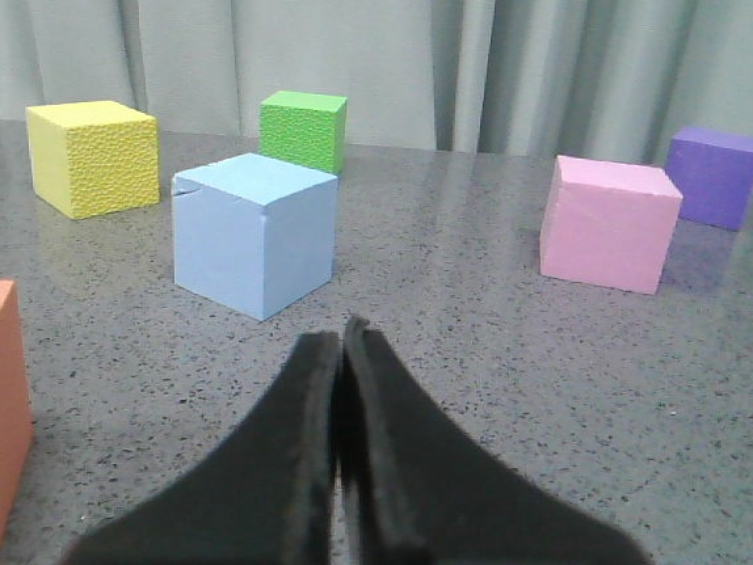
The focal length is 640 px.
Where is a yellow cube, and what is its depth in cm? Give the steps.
Position in the image: (95, 157)
Edges: (31, 165), (159, 153)
Apparent size = sqrt((159 - 31)^2 + (165 - 153)^2) = 129 px
Physical size: about 8.6 cm
Depth = focal length * physical size / apparent size = 640 * 8.6 / 129 = 42.7 cm
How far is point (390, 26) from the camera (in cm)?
60.2
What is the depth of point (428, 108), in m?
0.63
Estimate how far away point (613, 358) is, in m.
0.30
